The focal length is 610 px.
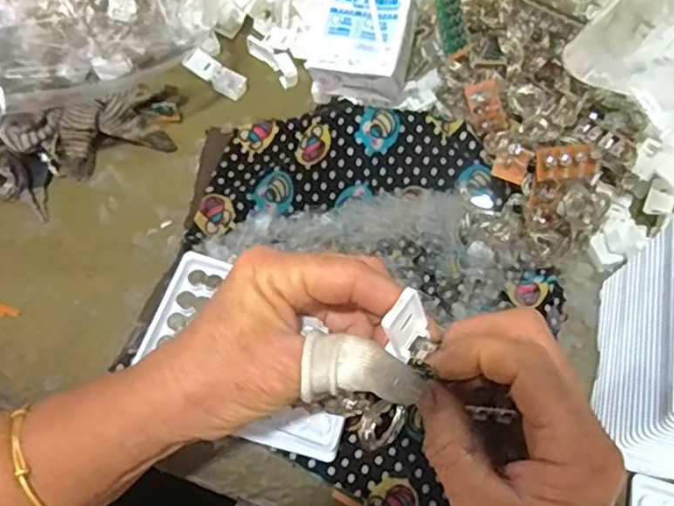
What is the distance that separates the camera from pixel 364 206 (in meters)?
0.45

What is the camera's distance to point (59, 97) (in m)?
0.41

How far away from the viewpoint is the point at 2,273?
440mm

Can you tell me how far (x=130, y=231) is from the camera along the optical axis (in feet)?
1.49

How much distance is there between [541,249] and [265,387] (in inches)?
10.17

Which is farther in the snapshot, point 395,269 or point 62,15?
point 62,15

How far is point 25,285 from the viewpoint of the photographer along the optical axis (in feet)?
1.42

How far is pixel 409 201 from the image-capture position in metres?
0.45

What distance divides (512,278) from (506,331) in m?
0.18

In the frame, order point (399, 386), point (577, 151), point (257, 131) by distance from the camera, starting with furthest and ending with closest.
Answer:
point (257, 131) → point (577, 151) → point (399, 386)

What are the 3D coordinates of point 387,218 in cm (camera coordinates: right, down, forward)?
(3.7, -2.5, 44.6)

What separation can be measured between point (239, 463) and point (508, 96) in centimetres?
30.3

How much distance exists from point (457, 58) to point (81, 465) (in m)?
0.38

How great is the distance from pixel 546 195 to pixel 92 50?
0.37 m

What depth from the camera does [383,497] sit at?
35.7cm

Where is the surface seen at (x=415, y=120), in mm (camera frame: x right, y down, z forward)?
(58, -97, 445)

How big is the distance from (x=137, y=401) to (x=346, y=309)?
0.10 meters

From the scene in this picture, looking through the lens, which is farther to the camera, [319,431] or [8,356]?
[8,356]

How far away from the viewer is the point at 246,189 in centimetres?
45.2

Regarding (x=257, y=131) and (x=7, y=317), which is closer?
(x=7, y=317)

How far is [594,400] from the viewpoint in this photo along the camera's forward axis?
1.269ft

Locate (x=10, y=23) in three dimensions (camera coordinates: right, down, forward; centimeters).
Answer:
(-27.0, -19.0, 51.4)

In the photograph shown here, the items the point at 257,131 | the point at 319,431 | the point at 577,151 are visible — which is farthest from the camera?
the point at 257,131
